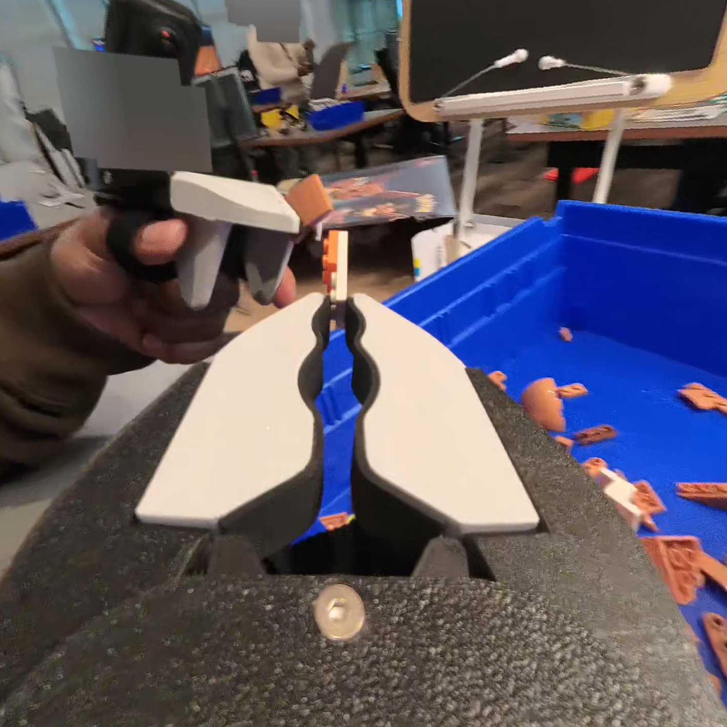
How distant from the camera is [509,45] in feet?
1.244

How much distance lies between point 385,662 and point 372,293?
0.414m

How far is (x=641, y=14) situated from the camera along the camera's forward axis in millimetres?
312

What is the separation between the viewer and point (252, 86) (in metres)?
3.244

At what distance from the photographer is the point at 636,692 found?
50 millimetres

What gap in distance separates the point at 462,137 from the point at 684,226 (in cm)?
518.2

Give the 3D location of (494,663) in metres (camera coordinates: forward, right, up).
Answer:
(0.050, 0.014, -0.033)

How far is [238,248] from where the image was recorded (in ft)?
0.693

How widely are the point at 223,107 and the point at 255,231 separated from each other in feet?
6.731

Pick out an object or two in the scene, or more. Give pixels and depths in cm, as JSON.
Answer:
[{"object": "brown brick", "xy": [309, 198], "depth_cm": 15.0}]

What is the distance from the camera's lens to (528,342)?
33.8 centimetres

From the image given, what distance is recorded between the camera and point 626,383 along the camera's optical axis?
0.969ft

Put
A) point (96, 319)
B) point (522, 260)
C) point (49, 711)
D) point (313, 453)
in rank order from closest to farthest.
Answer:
point (49, 711), point (313, 453), point (96, 319), point (522, 260)

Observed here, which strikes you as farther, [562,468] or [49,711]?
[562,468]

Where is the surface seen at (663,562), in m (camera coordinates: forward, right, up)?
(0.190, 0.125, -0.081)

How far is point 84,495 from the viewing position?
66mm

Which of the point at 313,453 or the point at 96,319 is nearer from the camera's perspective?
the point at 313,453

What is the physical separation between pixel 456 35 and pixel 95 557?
0.529 m
